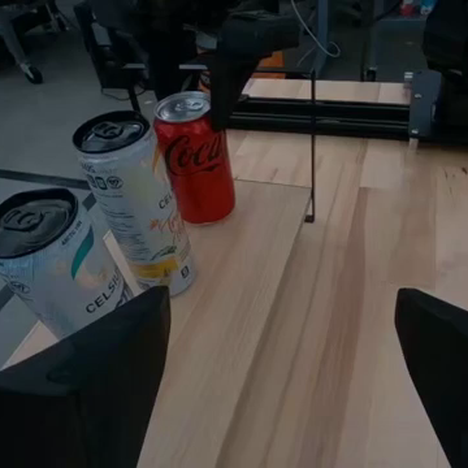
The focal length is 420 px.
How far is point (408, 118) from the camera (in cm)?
62.1
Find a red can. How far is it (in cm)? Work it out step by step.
Position in the image: (191, 144)
Opposite edges: (176, 94), (218, 219)
Size in the image = sqrt((218 - 176)**2 + (219 - 94)**2) = 132 px
Real size ~ 12.6 cm
Depth = focal length * real size / size in the image = 420 * 12.6 / 132 = 40.1 cm
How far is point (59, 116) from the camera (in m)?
2.82
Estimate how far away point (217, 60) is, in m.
0.32
